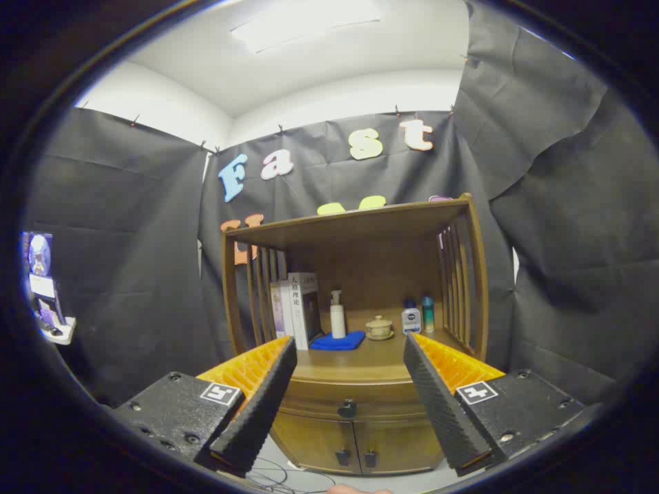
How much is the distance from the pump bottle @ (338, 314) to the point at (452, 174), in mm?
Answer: Approx. 1022 mm
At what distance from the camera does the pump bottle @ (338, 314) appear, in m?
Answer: Approx. 0.694 m
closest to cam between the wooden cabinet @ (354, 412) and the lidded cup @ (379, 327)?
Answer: The wooden cabinet
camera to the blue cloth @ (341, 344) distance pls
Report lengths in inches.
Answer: Approx. 23.2 in
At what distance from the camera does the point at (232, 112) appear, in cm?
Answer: Approx. 222.5 cm
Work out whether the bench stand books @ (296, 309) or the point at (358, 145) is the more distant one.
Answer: The point at (358, 145)
